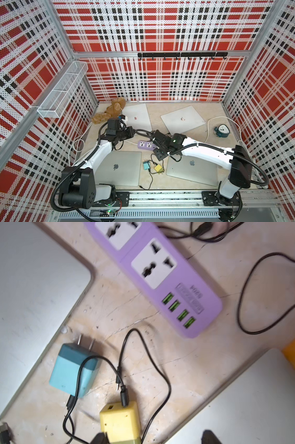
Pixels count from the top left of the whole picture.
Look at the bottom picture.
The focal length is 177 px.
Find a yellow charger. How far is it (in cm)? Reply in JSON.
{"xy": [119, 423], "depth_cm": 19.0}
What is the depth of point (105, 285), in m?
0.20
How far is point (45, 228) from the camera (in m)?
0.20
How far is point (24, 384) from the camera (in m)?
0.21
